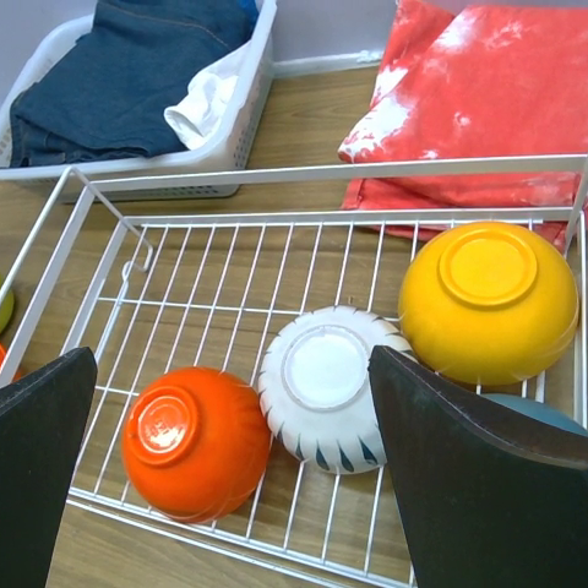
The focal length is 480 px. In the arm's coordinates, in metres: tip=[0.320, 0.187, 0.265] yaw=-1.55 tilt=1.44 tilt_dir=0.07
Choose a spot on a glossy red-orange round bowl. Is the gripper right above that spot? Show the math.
Glossy red-orange round bowl: pixel (195, 441)
Spot straight below the gripper: (350, 473)
Offset right in the picture: about -0.089 m
Offset up in the picture: about 0.021 m
Picture right, in the arm's axes = (cos(yaw), sin(yaw)) = (cos(-1.55), sin(-1.55)) = (0.021, -1.000)
Picture up, in the arm's axes = (-sin(yaw), cos(yaw)) = (1.000, 0.021)
Move = offset right * picture right + offset up * picture up = -0.089 * (0.021, -1.000) + 0.021 * (1.000, 0.021) = (0.019, 0.089) m
Goal = tip + move = (0.320, 0.187) + (0.019, 0.089) = (0.339, 0.276) m
Length of the move = sqrt(0.019^2 + 0.089^2) = 0.091 m
Lined up (within 0.02 m)? 0.091 >= 0.02, so no
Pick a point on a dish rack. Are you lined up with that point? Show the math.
Dish rack: pixel (195, 288)
Spot straight below the gripper: (350, 473)
Offset right in the picture: about -0.145 m
Offset up in the picture: about 0.202 m
Picture right, in the arm's axes = (cos(yaw), sin(yaw)) = (cos(-1.55), sin(-1.55)) = (0.021, -1.000)
Picture up, in the arm's axes = (-sin(yaw), cos(yaw)) = (1.000, 0.021)
Move = offset right * picture right + offset up * picture up = -0.145 * (0.021, -1.000) + 0.202 * (1.000, 0.021) = (0.199, 0.149) m
Goal = tip + move = (0.320, 0.187) + (0.199, 0.149) = (0.519, 0.336) m
Length of the move = sqrt(0.199^2 + 0.149^2) = 0.249 m
Lined up (within 0.02 m)? 0.249 >= 0.02, so no
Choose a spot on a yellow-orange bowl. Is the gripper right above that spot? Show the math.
Yellow-orange bowl: pixel (489, 294)
Spot straight below the gripper: (350, 473)
Offset right in the picture: about 0.099 m
Offset up in the picture: about 0.083 m
Picture right, in the arm's axes = (cos(yaw), sin(yaw)) = (cos(-1.55), sin(-1.55)) = (0.021, -1.000)
Picture up, in the arm's axes = (-sin(yaw), cos(yaw)) = (1.000, 0.021)
Move = offset right * picture right + offset up * picture up = 0.099 * (0.021, -1.000) + 0.083 * (1.000, 0.021) = (0.085, -0.097) m
Goal = tip + move = (0.320, 0.187) + (0.085, -0.097) = (0.405, 0.090) m
Length of the move = sqrt(0.085^2 + (-0.097)^2) = 0.129 m
Lined up (within 0.02 m)? 0.129 >= 0.02, so no
